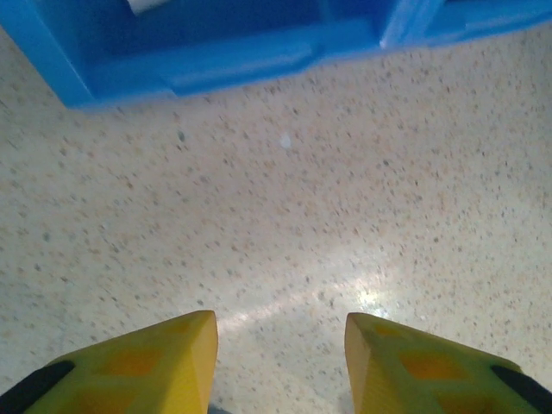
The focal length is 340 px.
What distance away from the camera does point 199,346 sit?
76 mm

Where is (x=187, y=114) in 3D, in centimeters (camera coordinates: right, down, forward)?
(-5.2, -5.4, 19.6)

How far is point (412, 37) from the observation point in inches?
6.34

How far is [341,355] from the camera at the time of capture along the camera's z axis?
0.816 feet

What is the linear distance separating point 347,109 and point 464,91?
0.301 feet

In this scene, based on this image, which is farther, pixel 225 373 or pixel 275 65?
pixel 225 373

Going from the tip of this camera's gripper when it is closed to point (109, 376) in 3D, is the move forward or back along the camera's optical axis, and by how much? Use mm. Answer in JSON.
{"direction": "back", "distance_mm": 32}

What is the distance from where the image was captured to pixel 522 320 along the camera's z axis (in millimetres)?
287

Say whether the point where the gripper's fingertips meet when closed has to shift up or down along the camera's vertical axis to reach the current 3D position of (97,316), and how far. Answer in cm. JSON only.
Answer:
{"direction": "down", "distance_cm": 3.3}

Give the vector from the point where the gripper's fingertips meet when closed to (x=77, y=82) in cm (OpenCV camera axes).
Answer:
(-7.5, -8.0, 3.0)

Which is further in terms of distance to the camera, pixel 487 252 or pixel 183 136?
pixel 487 252

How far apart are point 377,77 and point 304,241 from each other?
119 mm

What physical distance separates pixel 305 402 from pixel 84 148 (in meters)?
0.23

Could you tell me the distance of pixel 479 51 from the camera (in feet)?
0.77

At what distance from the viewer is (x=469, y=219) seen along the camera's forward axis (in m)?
0.26

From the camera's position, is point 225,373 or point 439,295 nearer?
point 225,373

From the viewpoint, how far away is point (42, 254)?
0.19 m

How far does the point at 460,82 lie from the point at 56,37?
24.1cm

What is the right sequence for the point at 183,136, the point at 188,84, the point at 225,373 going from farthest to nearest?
1. the point at 225,373
2. the point at 183,136
3. the point at 188,84

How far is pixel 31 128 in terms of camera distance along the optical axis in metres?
0.18

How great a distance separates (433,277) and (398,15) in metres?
0.19

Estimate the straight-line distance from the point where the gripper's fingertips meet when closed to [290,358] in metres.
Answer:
0.16

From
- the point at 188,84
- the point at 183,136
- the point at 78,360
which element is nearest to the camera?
the point at 78,360

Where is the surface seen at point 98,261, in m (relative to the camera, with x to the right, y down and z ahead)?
(-0.105, 0.033, 0.198)

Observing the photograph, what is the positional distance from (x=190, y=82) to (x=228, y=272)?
0.390 ft

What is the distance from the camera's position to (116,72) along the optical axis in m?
0.14

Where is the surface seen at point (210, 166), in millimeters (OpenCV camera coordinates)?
(-40, -25, 204)
